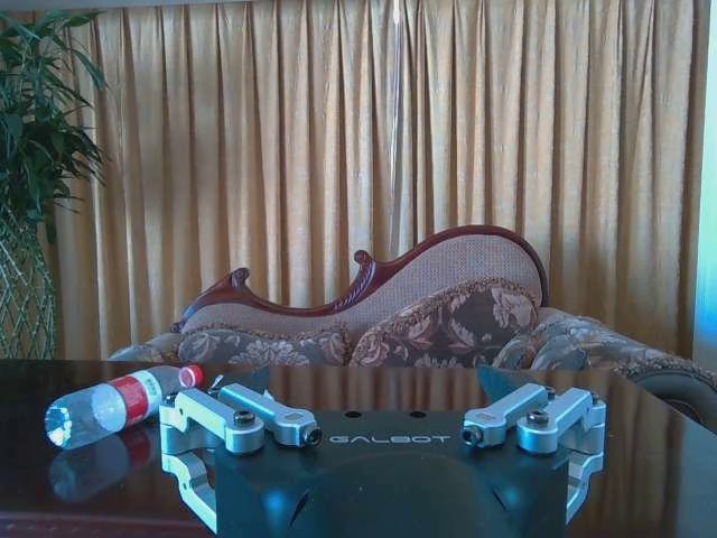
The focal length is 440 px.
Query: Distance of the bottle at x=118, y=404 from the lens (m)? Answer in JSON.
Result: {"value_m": 0.528}
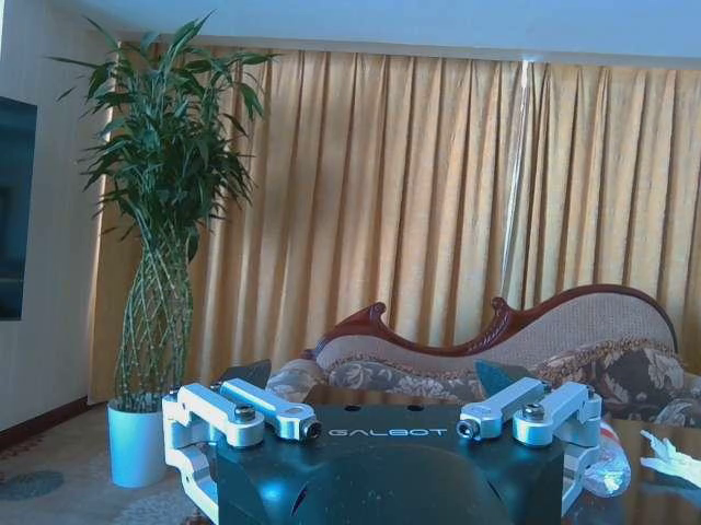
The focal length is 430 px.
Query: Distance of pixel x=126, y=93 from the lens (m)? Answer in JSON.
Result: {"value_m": 1.842}
